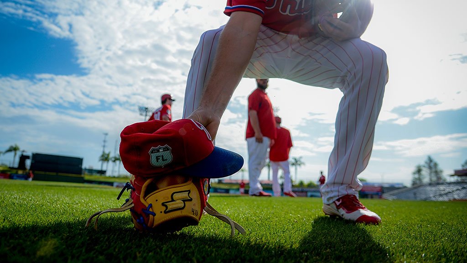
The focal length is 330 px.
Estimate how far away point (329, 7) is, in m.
1.38
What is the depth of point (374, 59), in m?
1.36
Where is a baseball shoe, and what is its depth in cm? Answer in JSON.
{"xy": [351, 210], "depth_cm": 130.0}
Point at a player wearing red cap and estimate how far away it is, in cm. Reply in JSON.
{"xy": [258, 135], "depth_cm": 424.8}
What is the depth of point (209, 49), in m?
1.29
